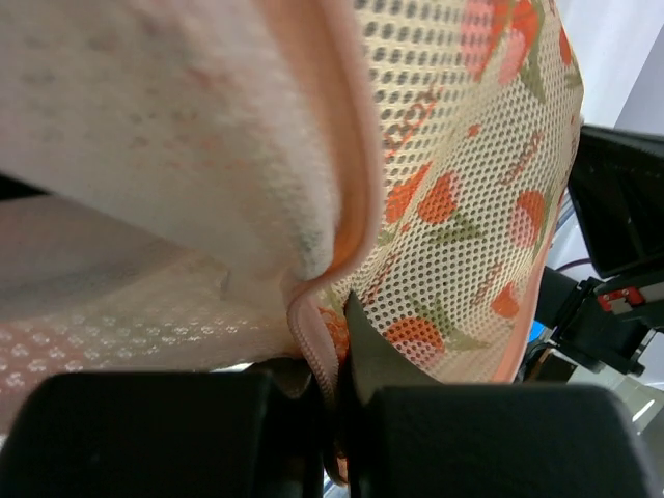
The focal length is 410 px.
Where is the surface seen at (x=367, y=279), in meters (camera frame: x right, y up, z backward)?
(0.011, -0.010, -0.145)

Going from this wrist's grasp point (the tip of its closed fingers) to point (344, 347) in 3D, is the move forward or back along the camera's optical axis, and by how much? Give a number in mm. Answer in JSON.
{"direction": "back", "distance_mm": 54}

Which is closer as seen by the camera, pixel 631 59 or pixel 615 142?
pixel 615 142

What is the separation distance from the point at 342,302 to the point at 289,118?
2.70 inches

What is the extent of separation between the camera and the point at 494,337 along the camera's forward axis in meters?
0.185

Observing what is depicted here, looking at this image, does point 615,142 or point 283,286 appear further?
point 615,142

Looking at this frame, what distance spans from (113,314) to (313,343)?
1.91 inches

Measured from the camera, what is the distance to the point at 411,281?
0.512 feet

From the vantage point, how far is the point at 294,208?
0.077 meters

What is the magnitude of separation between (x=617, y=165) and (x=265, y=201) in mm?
181

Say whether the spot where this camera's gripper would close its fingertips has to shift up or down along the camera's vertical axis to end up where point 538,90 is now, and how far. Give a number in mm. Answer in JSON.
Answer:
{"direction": "up", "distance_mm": 76}

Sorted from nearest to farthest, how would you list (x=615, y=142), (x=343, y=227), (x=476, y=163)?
(x=343, y=227) → (x=476, y=163) → (x=615, y=142)

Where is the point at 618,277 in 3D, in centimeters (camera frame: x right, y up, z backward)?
(12.9, -1.2, -18.5)

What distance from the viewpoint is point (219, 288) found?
0.323 feet

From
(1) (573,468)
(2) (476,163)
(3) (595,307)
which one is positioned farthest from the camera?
(3) (595,307)

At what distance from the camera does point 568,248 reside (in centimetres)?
67.8

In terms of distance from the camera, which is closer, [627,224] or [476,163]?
[476,163]

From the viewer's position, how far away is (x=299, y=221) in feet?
0.261

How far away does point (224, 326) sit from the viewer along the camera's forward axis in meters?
0.100

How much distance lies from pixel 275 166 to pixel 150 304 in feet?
0.170

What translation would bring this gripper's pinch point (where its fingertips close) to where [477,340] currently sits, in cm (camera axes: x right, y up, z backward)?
(6.4, -2.1, -3.0)

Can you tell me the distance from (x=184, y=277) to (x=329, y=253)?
3.6 cm

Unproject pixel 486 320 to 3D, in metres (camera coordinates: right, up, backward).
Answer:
(0.066, -0.031, -0.179)

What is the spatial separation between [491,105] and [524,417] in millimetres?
125

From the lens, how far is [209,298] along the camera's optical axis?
0.099 m

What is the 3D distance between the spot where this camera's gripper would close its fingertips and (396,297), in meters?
0.025

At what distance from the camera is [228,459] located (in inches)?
1.20
